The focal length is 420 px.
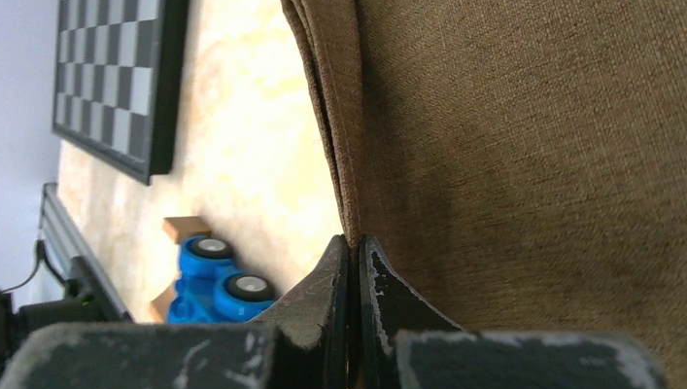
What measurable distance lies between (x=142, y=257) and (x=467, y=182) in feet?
1.117

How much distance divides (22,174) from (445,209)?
0.695m

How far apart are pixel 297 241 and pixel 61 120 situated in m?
0.429

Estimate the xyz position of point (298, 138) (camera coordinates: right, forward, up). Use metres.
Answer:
(-0.024, 0.229, 0.030)

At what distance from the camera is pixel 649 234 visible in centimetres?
10.4

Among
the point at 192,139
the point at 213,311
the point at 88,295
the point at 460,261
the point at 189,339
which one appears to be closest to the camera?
the point at 189,339

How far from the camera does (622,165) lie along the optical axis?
0.354 feet

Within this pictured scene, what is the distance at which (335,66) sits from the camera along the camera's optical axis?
15.5cm

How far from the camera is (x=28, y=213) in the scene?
65.9 centimetres

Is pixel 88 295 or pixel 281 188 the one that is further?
pixel 88 295

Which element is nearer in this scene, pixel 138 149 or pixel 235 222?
pixel 235 222

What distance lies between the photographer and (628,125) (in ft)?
0.352

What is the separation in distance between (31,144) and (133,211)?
342 millimetres

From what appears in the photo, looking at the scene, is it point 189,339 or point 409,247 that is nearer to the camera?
point 189,339

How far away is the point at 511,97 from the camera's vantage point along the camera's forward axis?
0.422 ft

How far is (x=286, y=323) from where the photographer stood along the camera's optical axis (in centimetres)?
7.7

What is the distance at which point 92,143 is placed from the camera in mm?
424

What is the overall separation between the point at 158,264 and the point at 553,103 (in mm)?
336

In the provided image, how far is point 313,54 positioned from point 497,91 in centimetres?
7.0

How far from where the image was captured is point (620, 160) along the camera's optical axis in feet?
0.355

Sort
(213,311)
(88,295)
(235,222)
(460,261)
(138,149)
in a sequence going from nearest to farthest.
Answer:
1. (460,261)
2. (213,311)
3. (235,222)
4. (138,149)
5. (88,295)

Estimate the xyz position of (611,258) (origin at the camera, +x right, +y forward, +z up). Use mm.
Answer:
(74, 111, -18)

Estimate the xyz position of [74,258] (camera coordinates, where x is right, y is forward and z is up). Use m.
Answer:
(-0.315, 0.509, -0.074)
